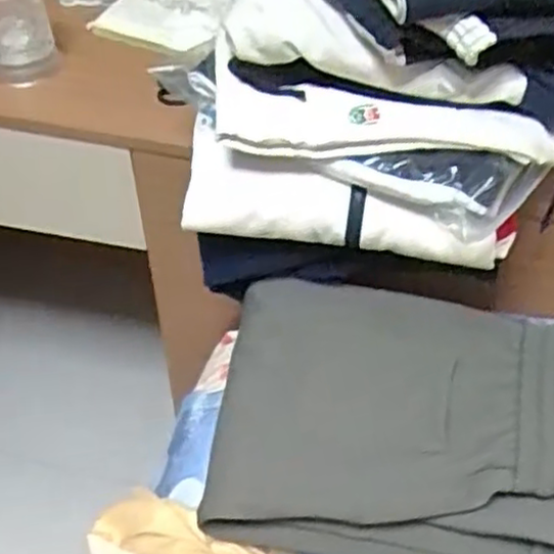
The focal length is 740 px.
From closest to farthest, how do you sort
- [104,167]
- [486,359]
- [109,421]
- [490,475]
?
[490,475]
[486,359]
[104,167]
[109,421]

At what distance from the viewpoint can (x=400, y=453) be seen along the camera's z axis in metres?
0.70

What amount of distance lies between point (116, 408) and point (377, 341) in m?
0.93

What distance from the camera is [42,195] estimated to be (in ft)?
3.08

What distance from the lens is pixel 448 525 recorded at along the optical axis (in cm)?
67.1

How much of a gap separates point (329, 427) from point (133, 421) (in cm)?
91.9

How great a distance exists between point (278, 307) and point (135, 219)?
0.25 m

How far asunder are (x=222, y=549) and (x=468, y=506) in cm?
24.2

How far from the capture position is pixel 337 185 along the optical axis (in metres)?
0.70

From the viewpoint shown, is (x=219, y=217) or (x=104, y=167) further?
(x=104, y=167)

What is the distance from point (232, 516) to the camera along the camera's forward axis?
67.8 cm

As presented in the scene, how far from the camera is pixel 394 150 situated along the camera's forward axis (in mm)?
676

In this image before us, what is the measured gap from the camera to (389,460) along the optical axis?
0.69 meters

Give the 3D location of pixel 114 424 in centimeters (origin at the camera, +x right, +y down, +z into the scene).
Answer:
(-33.4, 30.6, 154.4)

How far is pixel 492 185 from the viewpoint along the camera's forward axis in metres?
0.66

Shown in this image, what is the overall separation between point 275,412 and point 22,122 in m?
0.43

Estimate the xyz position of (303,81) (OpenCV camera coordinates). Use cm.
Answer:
(2.5, -18.3, 69.3)

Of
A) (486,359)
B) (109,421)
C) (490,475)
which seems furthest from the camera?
(109,421)

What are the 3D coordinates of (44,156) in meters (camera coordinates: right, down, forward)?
(-0.270, -0.140, 0.880)

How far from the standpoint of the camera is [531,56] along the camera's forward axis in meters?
0.65

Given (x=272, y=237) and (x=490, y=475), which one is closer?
(x=490, y=475)

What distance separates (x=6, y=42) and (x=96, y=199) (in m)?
0.20
